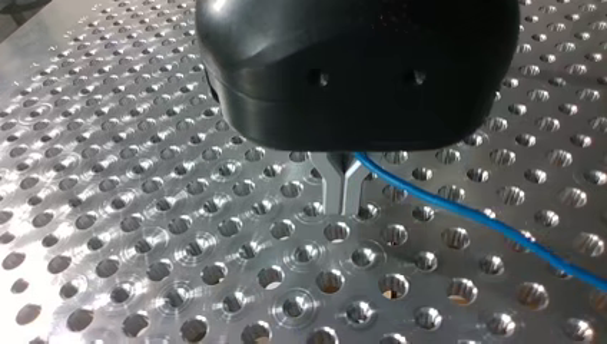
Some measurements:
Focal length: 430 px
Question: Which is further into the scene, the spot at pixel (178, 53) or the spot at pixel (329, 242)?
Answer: The spot at pixel (178, 53), it's more distant.

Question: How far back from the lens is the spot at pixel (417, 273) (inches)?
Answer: Maybe 5.5 inches.

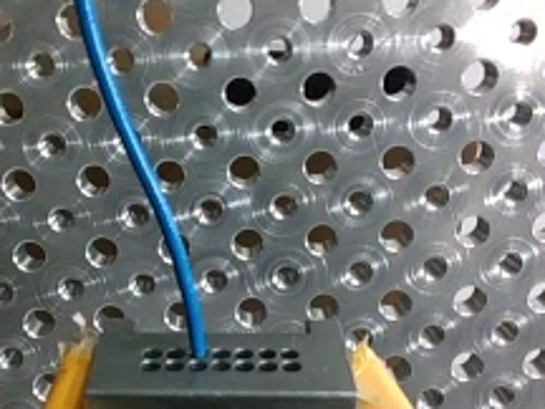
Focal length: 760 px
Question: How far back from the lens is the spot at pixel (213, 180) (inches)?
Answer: Maybe 7.9 inches.

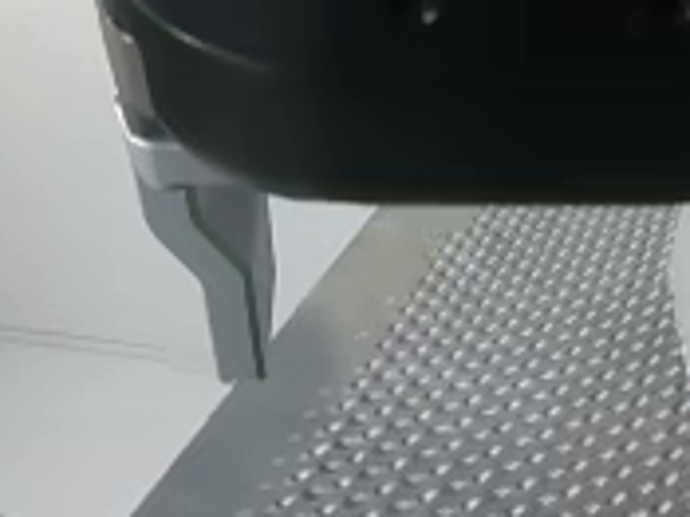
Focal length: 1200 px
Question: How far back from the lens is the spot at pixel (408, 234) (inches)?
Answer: Maybe 30.2 inches.

